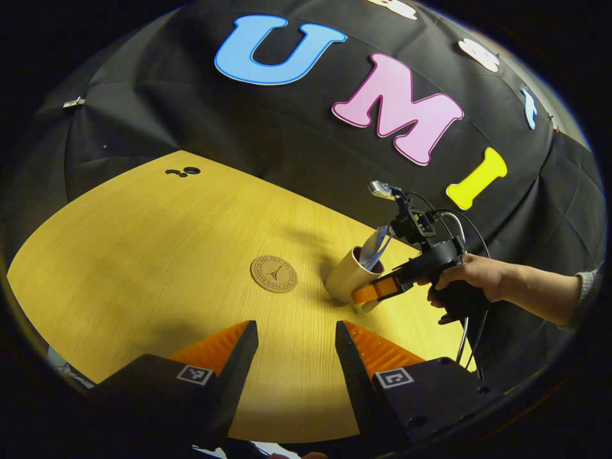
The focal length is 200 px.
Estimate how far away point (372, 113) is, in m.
0.457
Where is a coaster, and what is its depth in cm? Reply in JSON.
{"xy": [273, 273], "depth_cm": 36.0}
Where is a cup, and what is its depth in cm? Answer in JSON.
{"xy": [349, 275], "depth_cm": 34.5}
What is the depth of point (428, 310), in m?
0.494
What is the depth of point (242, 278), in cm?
31.9
